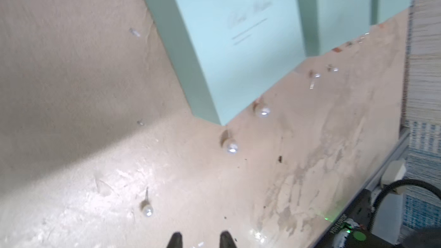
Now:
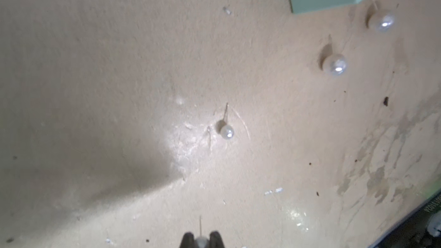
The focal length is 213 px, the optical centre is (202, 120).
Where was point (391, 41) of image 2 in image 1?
[276, 117]
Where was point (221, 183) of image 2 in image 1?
out of view
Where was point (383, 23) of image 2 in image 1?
[263, 113]
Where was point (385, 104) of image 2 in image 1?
[280, 161]
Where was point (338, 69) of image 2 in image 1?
[232, 150]
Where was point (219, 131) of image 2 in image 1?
[141, 210]
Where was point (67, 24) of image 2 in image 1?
[3, 157]
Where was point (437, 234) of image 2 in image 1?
out of view
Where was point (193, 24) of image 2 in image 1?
[113, 137]
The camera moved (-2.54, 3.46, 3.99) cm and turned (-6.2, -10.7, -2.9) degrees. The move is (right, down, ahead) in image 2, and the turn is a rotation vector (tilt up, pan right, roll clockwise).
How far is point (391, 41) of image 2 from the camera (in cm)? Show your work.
Same point in image 1: (276, 117)
Lens distortion: small, but non-square pixels can throw off triangulation
Depth ≈ 15.4 cm
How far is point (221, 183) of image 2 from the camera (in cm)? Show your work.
Same point in image 1: out of view, so can't triangulate
Depth ≈ 13.0 cm
